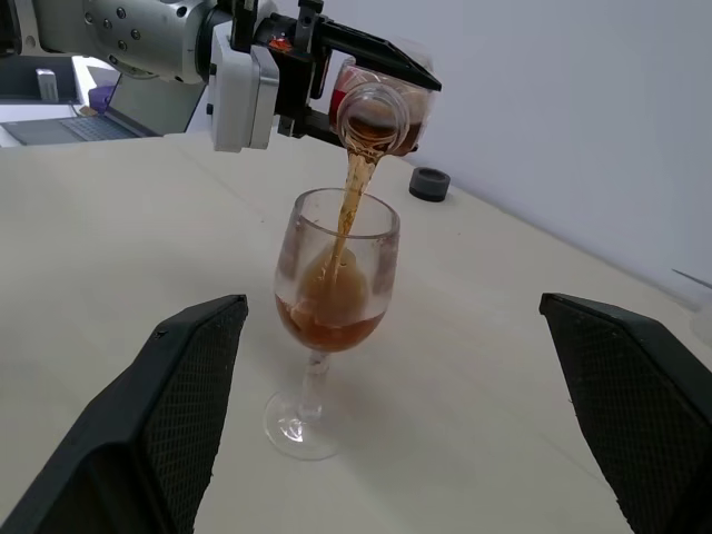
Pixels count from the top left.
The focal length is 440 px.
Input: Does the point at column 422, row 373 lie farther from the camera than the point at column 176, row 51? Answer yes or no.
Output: yes
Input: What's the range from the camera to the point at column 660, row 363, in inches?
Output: 2.6
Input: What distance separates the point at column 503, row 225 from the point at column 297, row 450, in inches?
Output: 20.0
